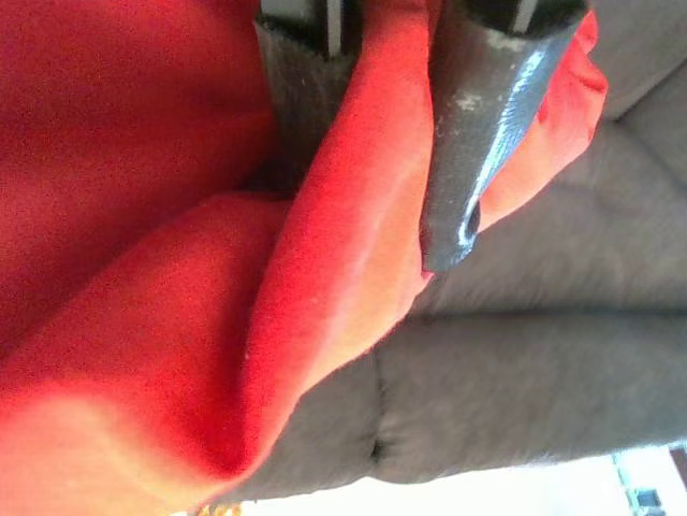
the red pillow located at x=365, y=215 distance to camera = 5.4 centimetres
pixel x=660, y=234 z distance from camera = 68.8 centimetres
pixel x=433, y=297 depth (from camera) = 60.0 centimetres
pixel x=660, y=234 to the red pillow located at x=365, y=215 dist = 81.9 centimetres
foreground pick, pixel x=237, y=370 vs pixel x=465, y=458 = pixel x=237, y=370
